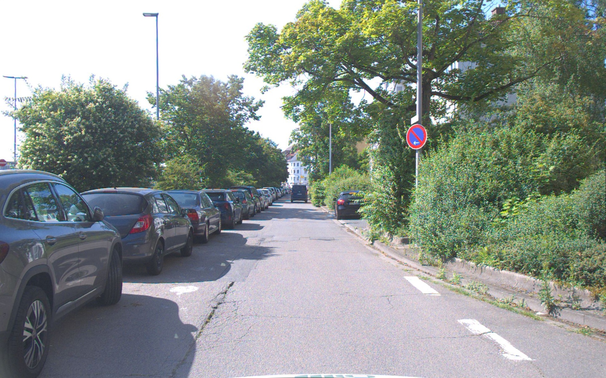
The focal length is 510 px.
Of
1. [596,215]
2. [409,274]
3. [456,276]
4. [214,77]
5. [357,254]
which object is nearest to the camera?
[596,215]

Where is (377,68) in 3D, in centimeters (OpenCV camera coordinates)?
(236, -381, 1727)

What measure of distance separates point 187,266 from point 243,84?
2370 centimetres

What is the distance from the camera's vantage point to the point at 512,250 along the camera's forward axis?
798 cm

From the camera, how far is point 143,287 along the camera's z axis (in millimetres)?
8207

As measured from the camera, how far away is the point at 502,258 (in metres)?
8.13

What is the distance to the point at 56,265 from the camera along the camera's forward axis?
4.31 m

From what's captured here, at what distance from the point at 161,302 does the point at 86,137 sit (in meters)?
6.23

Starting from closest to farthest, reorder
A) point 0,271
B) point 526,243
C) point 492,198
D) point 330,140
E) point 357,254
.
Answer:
point 0,271 < point 526,243 < point 492,198 < point 357,254 < point 330,140

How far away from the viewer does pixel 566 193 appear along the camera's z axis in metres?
8.23

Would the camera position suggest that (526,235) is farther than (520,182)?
No

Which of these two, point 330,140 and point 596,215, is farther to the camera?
point 330,140

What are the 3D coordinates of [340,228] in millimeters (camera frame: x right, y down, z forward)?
(1318, 1648, 20827)

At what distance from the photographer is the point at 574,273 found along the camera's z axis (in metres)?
6.70

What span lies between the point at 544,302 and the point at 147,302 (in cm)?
517

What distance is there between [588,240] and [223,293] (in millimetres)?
5170

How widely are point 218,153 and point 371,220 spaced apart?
14504 millimetres

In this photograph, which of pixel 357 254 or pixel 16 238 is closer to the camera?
pixel 16 238

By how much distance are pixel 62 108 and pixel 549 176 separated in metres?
10.7

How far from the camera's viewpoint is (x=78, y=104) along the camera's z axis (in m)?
12.0

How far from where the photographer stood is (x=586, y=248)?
681 cm

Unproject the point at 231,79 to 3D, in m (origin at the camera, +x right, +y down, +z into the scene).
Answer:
(-4.70, -6.28, 31.42)

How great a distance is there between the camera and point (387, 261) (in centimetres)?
1091
